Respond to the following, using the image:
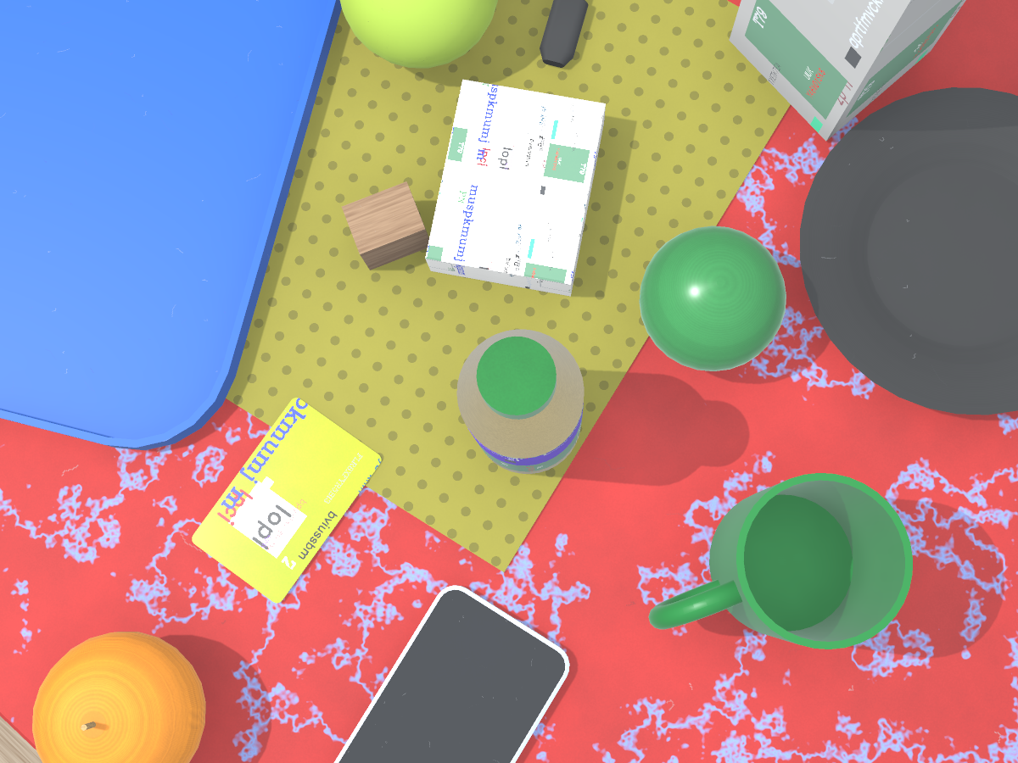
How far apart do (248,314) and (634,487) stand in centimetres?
20.5

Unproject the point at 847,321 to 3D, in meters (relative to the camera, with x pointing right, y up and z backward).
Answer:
(0.160, 0.028, -0.605)

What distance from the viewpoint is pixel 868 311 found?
61.0 cm

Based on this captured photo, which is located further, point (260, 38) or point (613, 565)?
point (260, 38)

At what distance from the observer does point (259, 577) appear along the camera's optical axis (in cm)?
61.1

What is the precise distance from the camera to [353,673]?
60.4 cm

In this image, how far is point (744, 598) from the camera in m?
0.511

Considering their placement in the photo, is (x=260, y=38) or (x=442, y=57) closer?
(x=442, y=57)

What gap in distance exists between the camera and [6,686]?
61.1cm

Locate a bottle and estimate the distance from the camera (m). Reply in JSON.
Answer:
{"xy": [522, 400], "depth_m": 0.477}

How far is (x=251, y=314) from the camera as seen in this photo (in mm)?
628

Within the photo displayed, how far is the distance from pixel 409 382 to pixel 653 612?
0.168 m

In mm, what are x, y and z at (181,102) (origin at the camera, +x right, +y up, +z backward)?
(-165, 141, -646)

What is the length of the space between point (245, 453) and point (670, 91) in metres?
0.277

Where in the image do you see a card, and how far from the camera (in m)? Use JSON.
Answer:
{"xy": [286, 499], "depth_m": 0.616}

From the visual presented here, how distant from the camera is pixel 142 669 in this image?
0.551 m

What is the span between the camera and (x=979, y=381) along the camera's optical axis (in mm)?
600

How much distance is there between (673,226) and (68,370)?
0.306 meters
